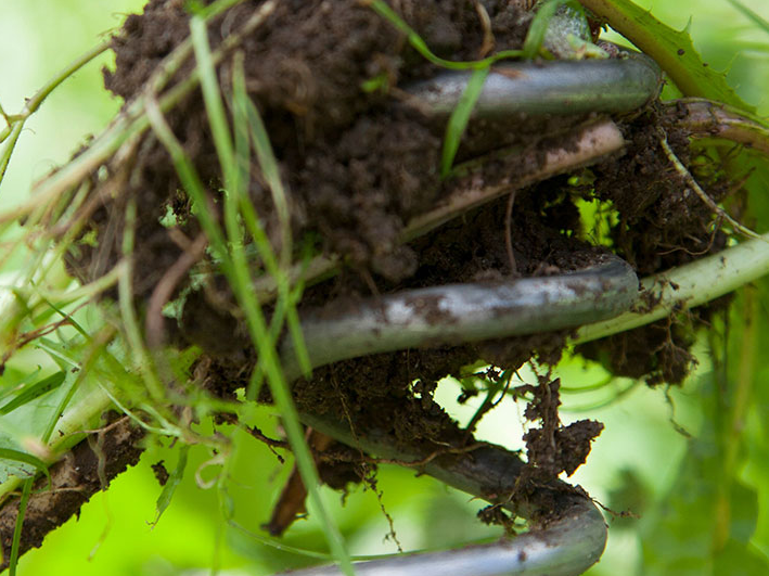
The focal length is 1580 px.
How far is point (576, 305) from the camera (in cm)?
18.5
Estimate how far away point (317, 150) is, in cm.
18.2
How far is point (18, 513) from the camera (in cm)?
21.9
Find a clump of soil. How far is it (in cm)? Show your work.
Pixel: (368, 180)
Opposite edges: (113, 50), (686, 342)
Span in pixels = sqrt((686 - 113)^2 + (342 - 50)^2) = 643 px
Actual span ≈ 7.6 cm
Distance from the camera = focal length * actual span / span in pixels = 1580 * 7.6 / 643 = 18.7 cm
